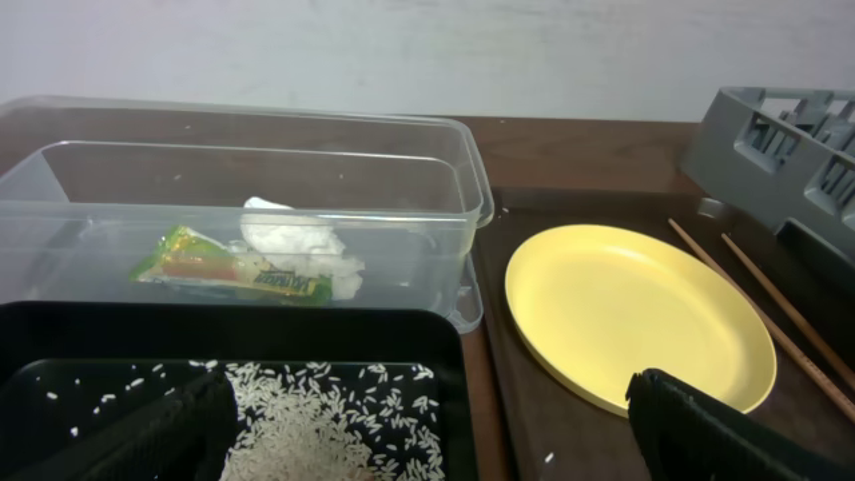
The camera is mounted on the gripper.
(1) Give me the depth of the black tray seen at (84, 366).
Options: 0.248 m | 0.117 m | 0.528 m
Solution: 0.248 m
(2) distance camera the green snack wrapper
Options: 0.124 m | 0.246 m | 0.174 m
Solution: 0.246 m
